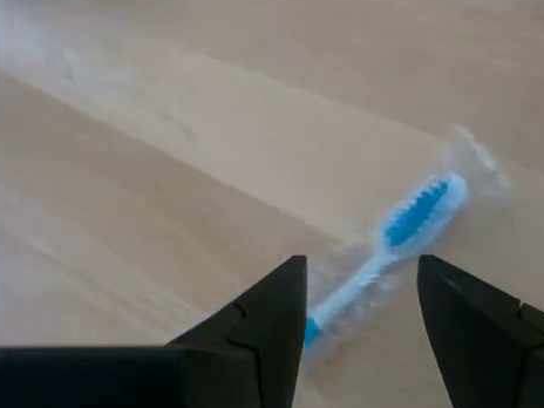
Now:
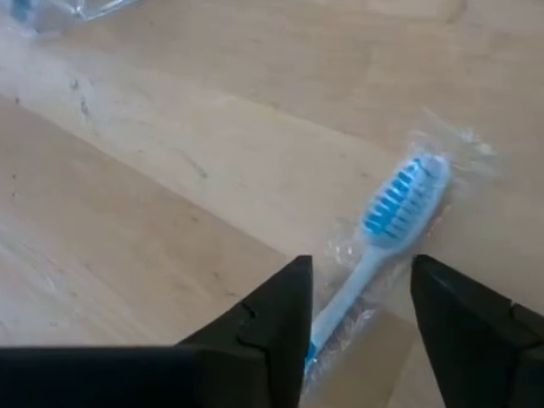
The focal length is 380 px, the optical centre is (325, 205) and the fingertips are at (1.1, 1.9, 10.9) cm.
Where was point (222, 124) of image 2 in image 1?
[213, 93]
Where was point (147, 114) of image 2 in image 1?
[135, 80]
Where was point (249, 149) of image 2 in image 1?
[244, 118]
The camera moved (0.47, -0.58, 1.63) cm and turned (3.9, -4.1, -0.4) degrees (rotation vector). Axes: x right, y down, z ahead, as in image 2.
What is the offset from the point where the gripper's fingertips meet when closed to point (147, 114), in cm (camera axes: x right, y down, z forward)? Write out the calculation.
Match in image 1: (135, 80)
Lens distortion: small
Corrected for the turn = (135, 80) rotated by (-3.9, 4.1, 0.4) degrees = (172, 110)
Shift in x = 172 - 147 = 25 px
Pixels from centre = 172 - 325 = -153 px
Depth = (focal length * move right - pixels from centre * move ahead) / shift = (380 * 0.47 - (-153) * 1.63) / 25 = (178.6 - (-249.39)) / 25 = 427.99 / 25 = 17.1 cm
Right of the camera = (x - centre x) * depth / focal length = (147 - 325) * 17.1 / 380 = -8.0 cm
Down from the camera = (y - centre y) * depth / focal length = (114 - 205) * 17.1 / 380 = -4.1 cm
From the fingertips = (right, down, depth) - fingertips = (-8.0, -4.1, 17.1) - (1.1, 1.9, 10.9) = (-9.1, -6.0, 6.2) cm
Between the fingers? no
